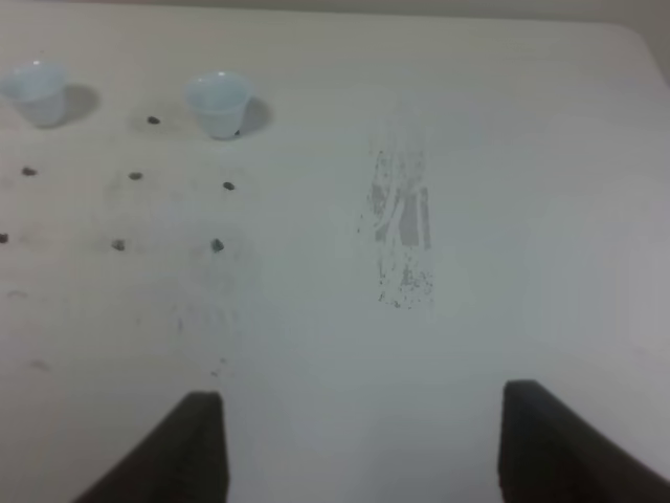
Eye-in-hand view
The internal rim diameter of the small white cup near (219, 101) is 4.9 centimetres.
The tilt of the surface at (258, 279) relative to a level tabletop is 0 deg.
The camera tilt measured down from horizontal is 50 deg.
